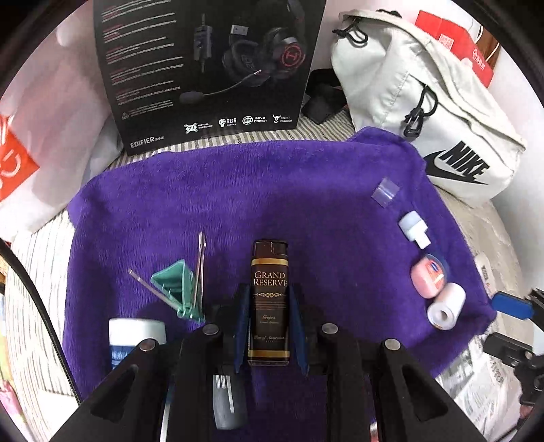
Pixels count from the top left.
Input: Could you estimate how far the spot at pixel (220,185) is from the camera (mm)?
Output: The spot at pixel (220,185) lies at roughly 163mm from the camera.
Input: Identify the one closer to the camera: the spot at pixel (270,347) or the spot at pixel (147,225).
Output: Of the spot at pixel (270,347) and the spot at pixel (147,225), the one in front from the camera's view is the spot at pixel (270,347).
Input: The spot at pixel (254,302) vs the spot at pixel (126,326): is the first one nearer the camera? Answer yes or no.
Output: no
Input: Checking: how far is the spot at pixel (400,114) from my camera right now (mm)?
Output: Relative to the camera, the spot at pixel (400,114) sits at a depth of 165mm.
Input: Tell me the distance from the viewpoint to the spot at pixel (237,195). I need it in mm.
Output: The spot at pixel (237,195) is at a depth of 167mm.
